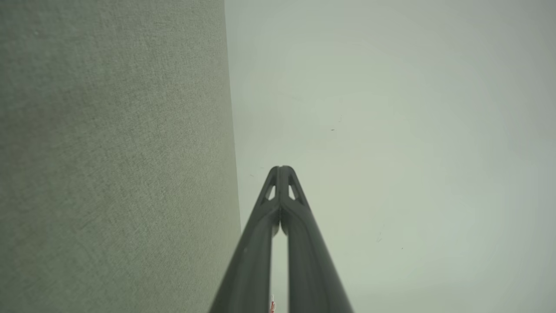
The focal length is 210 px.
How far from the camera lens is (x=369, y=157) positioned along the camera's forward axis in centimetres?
60.1

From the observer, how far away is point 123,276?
13.8 centimetres

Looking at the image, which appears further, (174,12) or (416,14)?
(416,14)

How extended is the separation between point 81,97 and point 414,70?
1.950 ft

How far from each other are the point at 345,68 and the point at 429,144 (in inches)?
12.09

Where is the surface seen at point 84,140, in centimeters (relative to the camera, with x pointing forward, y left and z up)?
(10.3, 9.7, 0.5)

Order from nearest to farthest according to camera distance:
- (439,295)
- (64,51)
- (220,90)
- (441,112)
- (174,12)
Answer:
(64,51) → (174,12) → (220,90) → (441,112) → (439,295)

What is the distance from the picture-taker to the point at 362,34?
18.67 inches

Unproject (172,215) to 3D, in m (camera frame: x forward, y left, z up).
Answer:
(0.184, 0.091, -0.058)

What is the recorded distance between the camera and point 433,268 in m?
0.75

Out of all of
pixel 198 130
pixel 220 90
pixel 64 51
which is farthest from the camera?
pixel 220 90

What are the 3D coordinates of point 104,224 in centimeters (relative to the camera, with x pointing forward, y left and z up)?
(12.0, 10.0, -4.4)

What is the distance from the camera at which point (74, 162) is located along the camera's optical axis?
10.0 centimetres

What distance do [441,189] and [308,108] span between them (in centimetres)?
46.1

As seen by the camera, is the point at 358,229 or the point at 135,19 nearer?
the point at 135,19

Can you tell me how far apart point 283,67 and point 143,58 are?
435 millimetres

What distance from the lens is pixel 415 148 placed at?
567 millimetres

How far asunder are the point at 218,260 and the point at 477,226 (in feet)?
2.58

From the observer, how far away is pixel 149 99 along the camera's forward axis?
13.9 cm

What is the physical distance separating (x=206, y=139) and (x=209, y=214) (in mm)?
99

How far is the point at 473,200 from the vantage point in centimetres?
60.0

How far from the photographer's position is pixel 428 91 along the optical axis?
19.75 inches

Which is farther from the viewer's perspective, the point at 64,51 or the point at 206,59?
the point at 206,59
